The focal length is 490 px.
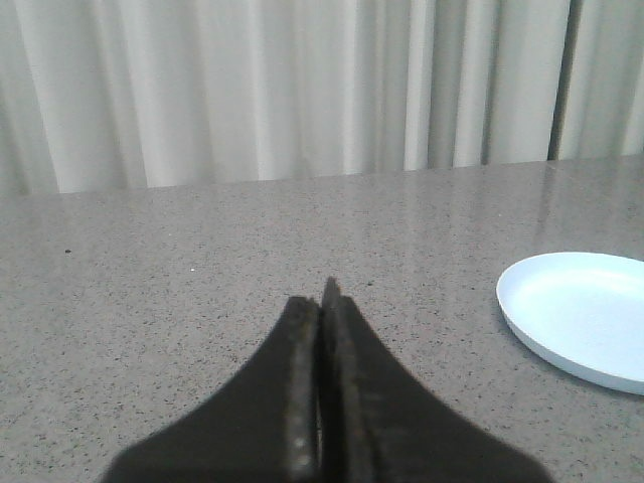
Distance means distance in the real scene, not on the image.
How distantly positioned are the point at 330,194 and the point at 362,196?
0.158 feet

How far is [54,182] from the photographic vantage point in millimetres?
769

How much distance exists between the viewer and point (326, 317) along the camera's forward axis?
11.4 centimetres

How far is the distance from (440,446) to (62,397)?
1.227 ft

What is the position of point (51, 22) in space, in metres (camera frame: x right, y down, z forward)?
(-0.368, -0.267, 0.675)

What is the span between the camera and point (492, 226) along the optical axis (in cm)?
59.8

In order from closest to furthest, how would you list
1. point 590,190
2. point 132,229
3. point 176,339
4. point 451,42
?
point 176,339 → point 132,229 → point 590,190 → point 451,42

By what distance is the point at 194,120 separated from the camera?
2.507ft

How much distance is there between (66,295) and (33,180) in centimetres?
38.4

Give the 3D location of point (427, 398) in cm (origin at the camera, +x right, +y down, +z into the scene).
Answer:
(1.6, 2.7, 7.6)

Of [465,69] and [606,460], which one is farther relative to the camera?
[465,69]

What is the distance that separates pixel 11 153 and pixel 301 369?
840 millimetres

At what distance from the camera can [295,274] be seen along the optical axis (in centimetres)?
51.0

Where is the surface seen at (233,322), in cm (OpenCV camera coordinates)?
(-7.9, 9.1, 43.7)

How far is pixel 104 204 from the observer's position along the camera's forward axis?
2.358 ft

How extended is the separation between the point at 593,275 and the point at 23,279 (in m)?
0.574

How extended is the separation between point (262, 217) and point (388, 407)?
58.8 centimetres

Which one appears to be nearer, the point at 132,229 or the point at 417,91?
the point at 132,229

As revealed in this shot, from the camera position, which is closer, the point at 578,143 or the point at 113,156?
the point at 113,156

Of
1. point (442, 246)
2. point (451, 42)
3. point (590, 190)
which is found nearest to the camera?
point (442, 246)

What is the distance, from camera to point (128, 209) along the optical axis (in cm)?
69.8

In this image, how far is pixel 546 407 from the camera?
33.4cm

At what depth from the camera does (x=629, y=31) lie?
0.770 metres
